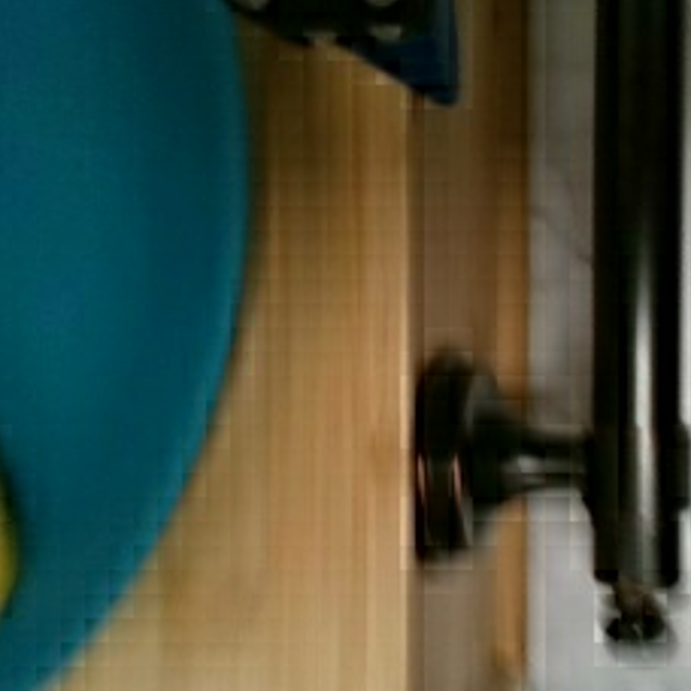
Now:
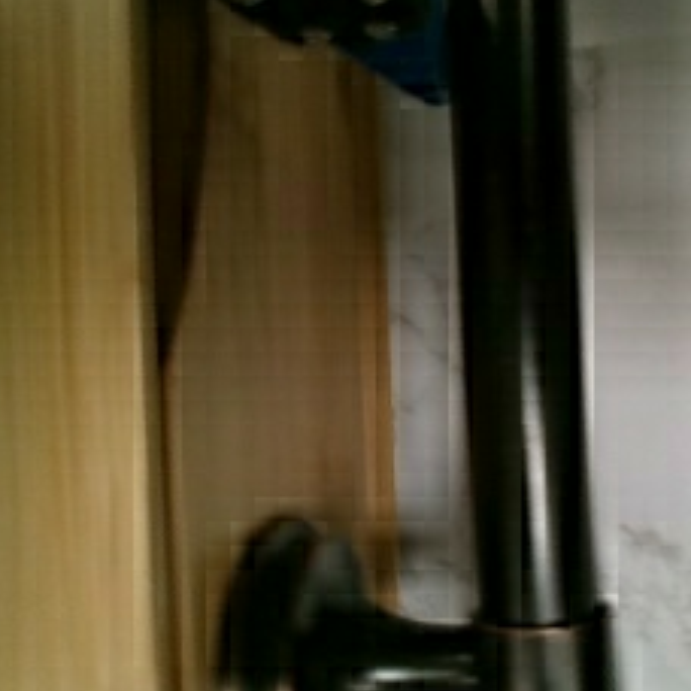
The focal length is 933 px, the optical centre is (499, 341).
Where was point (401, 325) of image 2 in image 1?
[535, 217]
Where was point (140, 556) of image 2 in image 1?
[403, 328]
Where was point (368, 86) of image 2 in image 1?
[519, 15]
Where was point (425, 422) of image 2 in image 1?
[552, 297]
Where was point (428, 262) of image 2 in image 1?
[561, 164]
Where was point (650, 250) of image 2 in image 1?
out of view
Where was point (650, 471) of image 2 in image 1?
out of view
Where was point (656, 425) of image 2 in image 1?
out of view
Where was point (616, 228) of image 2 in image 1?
out of view
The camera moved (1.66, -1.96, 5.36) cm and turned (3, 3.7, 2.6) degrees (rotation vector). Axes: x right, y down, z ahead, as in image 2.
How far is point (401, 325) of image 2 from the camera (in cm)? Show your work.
Same point in image 1: (535, 217)
Lens distortion: small
With the camera's turn undone = (535, 217) rotated by (-3, -3.7, -2.6) degrees = (470, 266)
Parallax in x = 470 - 401 = 69 px
Pixels from centre = 470 - 499 = -29 px
Depth = (focal length * move right - pixels from centre * move ahead) / parallax = (933 * 1.66 - (-29) * 5.36) / 69 = (1548.78 - (-155.44)) / 69 = 1704.22 / 69 = 24.7 cm
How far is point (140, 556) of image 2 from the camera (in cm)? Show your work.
Same point in image 1: (403, 328)
Lens distortion: small
With the camera's turn undone = (403, 328) rotated by (-3, -3.7, -2.6) degrees = (342, 383)
Parallax in x = 342 - 140 = 202 px
Pixels from centre = 342 - 499 = -157 px
Depth = (focal length * move right - pixels from centre * move ahead) / parallax = (933 * 1.66 - (-157) * 5.36) / 202 = (1548.78 - (-841.52)) / 202 = 2390.3 / 202 = 11.8 cm
